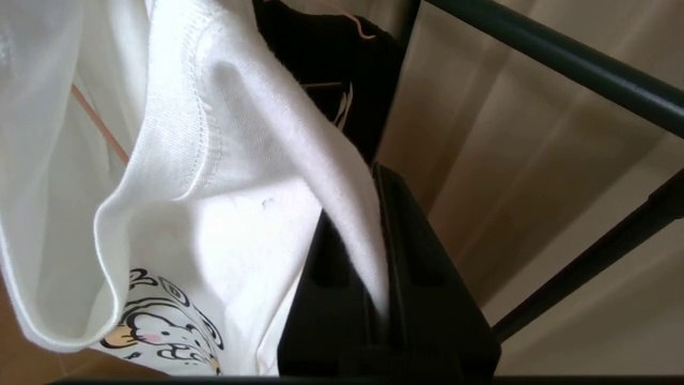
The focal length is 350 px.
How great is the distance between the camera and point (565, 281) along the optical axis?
11.68 inches

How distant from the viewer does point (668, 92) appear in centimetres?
19.4

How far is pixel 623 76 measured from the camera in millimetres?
204

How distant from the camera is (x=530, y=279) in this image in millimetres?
559

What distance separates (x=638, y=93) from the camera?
20.1cm

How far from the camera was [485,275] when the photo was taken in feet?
2.13

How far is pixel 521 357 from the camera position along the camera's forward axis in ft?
2.34
